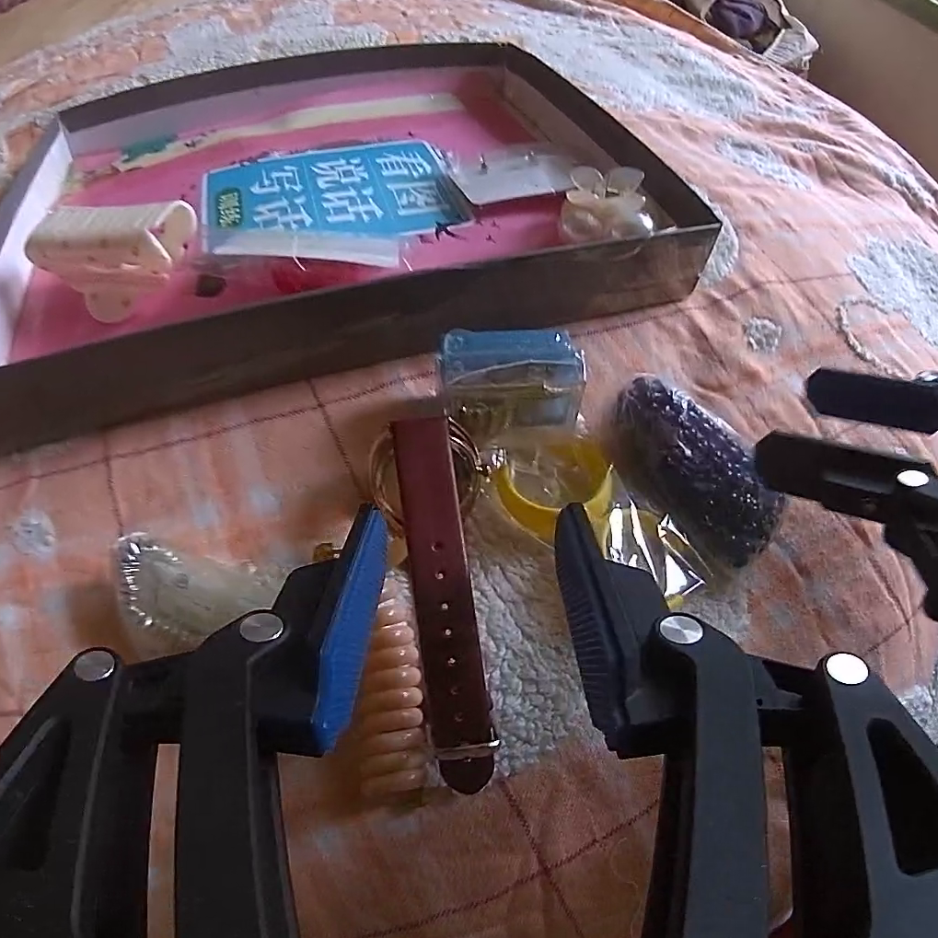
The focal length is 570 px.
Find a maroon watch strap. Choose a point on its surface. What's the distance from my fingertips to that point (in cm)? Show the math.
Where the fingertips would meet: pixel (465, 534), depth ≈ 13.1 cm
Maroon watch strap: pixel (460, 723), depth ≈ 11.4 cm
Forward = object depth - fingertip depth = 11.4 - 13.1 = -1.7 cm
Right of the fingertips ≈ -0.1 cm
Down from the fingertips ≈ 4.3 cm
Straight-line distance = √(forward² + right² + down²) = √((-1.7)² + (-0.1)² + 4.3²) = 4.6 cm
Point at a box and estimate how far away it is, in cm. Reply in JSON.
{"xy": [20, 375], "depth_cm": 13.7}
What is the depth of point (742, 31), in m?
1.165
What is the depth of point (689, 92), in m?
0.416
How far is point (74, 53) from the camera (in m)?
0.424
